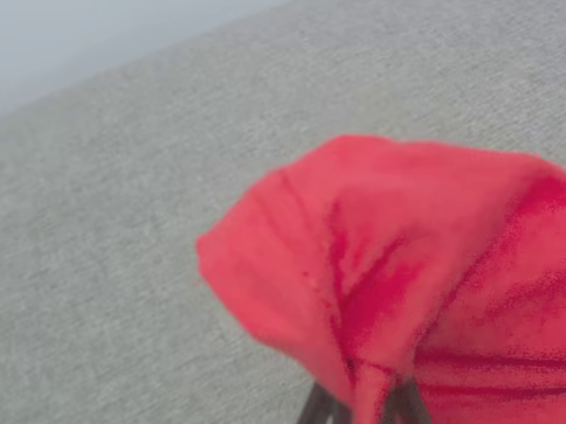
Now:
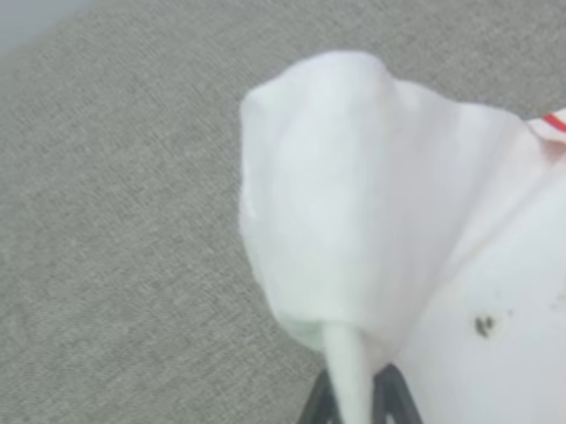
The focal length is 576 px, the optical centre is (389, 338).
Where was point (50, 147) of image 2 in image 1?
[187, 115]
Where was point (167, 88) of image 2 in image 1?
[283, 83]
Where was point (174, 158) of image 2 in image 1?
[285, 129]
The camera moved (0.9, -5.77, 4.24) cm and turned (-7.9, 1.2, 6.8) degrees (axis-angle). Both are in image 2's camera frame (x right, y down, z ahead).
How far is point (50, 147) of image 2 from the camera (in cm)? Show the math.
Same point in image 1: (187, 115)
Lens distortion: small
Corrected for the turn = (187, 115) rotated by (7.9, -1.2, -6.8) degrees = (128, 45)
Shift in y = 45 - 147 = -102 px
Pixels from centre = 45 - 338 = -293 px
Depth = (focal length × move down - pixels from centre × move ahead) / shift = (576 × (-5.77) - (-293) × 4.24) / (-102) = (-3323.52 - (-1242.32)) / (-102) = -2081.2 / (-102) = 20.4 cm
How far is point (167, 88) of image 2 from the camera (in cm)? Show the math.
Same point in image 1: (283, 83)
Lens distortion: small
Corrected for the turn = (283, 83) rotated by (7.9, -1.2, -6.8) degrees = (225, -3)
Shift in y = -3 - 88 = -91 px
Pixels from centre = -3 - 338 = -341 px
Depth = (focal length × move down - pixels from centre × move ahead) / shift = (576 × (-5.77) - (-341) × 4.24) / (-91) = (-3323.52 - (-1445.84)) / (-91) = -1877.68 / (-91) = 20.6 cm
